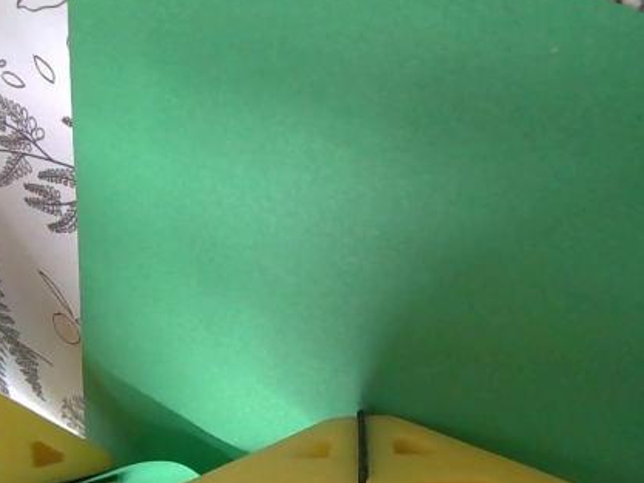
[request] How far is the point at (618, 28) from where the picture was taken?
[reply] 0.053 m.
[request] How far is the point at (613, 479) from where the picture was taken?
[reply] 0.074 m.
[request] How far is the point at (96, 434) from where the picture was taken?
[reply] 0.144 m.
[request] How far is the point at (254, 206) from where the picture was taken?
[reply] 0.087 m.
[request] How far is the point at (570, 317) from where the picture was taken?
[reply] 0.068 m.
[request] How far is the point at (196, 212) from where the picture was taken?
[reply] 0.094 m.
